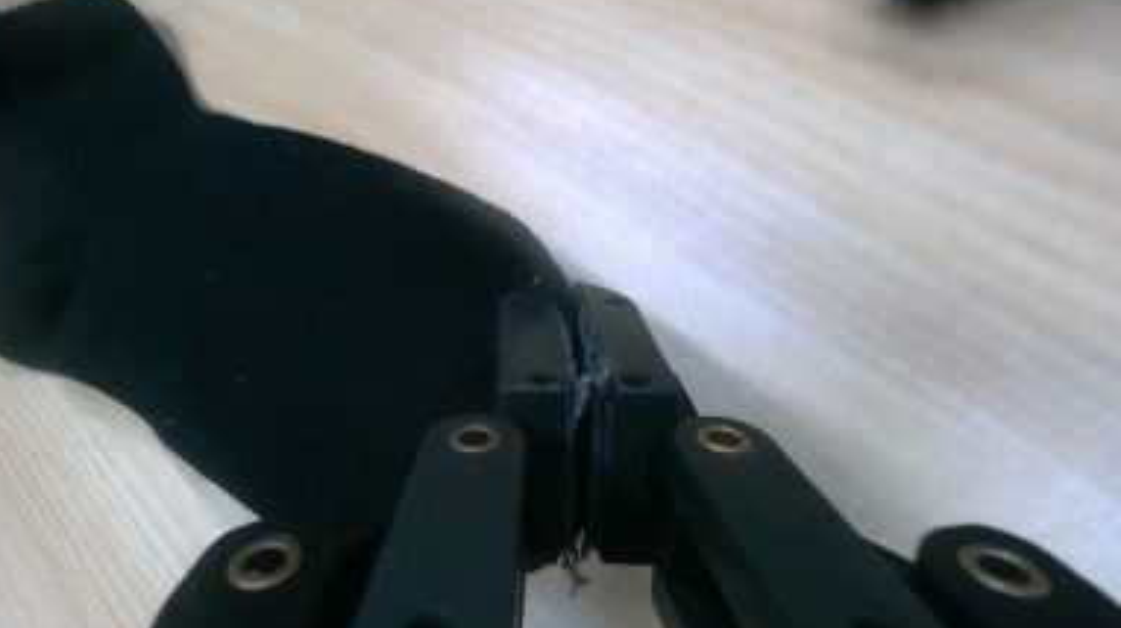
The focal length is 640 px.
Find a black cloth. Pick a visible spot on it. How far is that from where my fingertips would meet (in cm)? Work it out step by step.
Where the fingertips would meet: pixel (547, 359), depth ≈ 11.2 cm
Black cloth: pixel (245, 274), depth ≈ 16.1 cm
Ahead = object depth - fingertip depth = 16.1 - 11.2 = 4.9 cm
Right of the fingertips ≈ -7.3 cm
Down from the fingertips ≈ -1.8 cm
Total distance = √(ahead² + right² + down²) = √(4.9² + (-7.3)² + (-1.8)²) = 9.0 cm
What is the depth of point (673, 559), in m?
0.074
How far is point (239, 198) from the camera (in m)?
0.173
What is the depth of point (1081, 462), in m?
0.106
